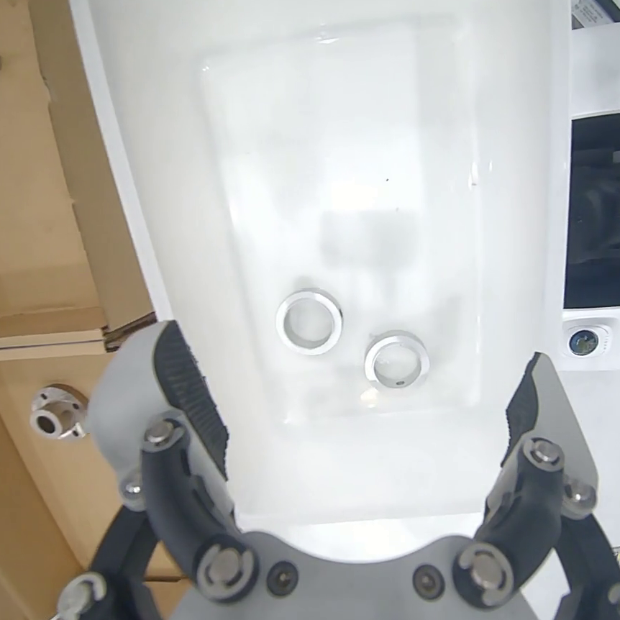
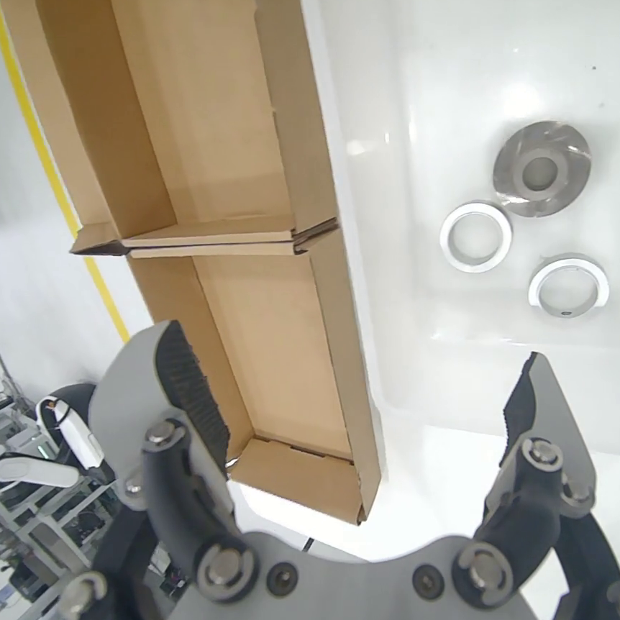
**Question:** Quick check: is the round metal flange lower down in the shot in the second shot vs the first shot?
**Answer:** No

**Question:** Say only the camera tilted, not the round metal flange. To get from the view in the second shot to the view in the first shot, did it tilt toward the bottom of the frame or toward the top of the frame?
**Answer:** Toward the top of the frame

